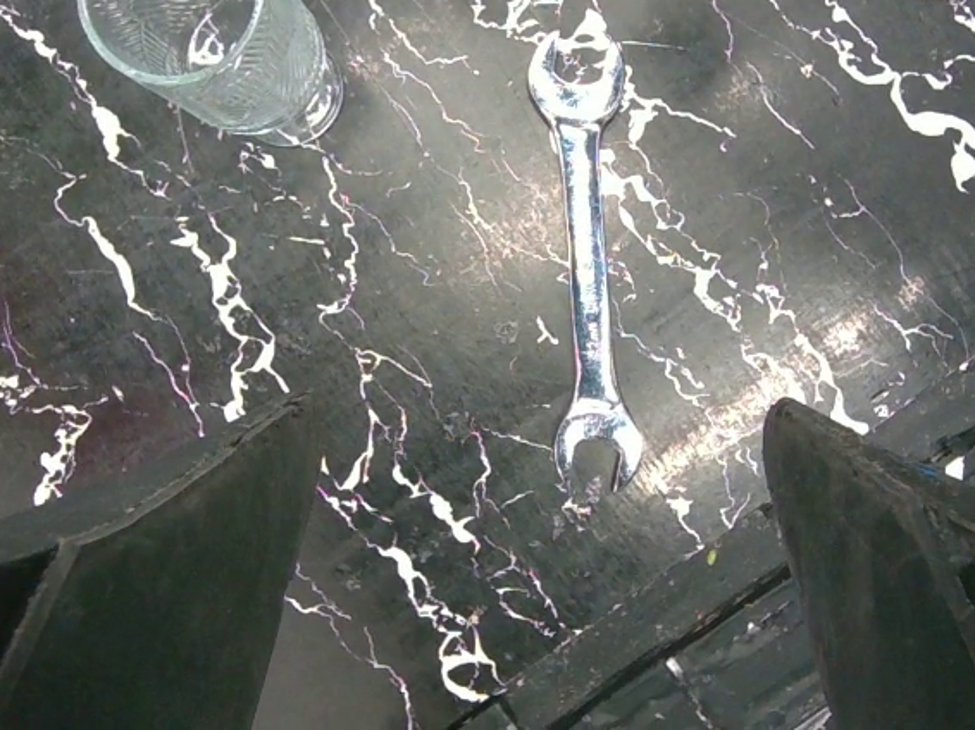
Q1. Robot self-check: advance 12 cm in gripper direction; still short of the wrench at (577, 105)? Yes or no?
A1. Yes.

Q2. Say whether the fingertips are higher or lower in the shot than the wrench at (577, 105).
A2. In the shot, the fingertips appear lower than the wrench at (577, 105).

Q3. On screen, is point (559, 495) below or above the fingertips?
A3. Point (559, 495) appears below the fingertips in the camera image.

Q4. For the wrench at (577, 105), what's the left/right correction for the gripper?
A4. 0.6 in right, more or less.

